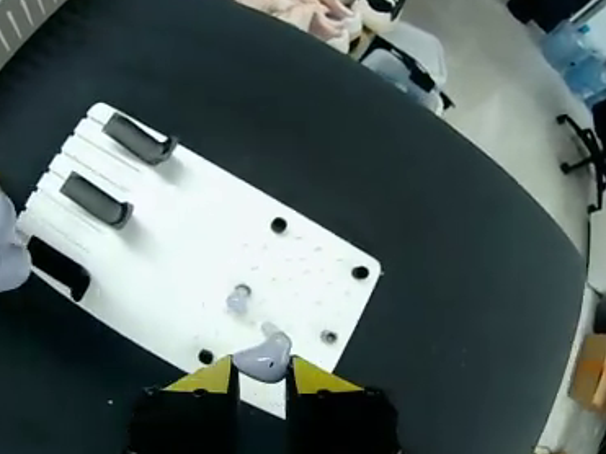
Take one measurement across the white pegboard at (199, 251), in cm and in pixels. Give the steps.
True size: about 15.7 cm
Edges: (145, 346), (241, 179)
Size in the image = sqrt((241 - 145)^2 + (346 - 179)^2) = 193 px
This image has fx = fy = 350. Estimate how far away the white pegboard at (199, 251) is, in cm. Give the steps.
Distance from the camera = focal length * true size / size in the image = 350 * 15.7 / 193 = 28.5 cm
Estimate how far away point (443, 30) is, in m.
1.459
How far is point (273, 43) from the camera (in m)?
0.330
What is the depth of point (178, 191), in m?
0.275
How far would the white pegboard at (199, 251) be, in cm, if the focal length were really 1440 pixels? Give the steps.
Distance from the camera = focal length * true size / size in the image = 1440 * 15.7 / 193 = 117.1 cm
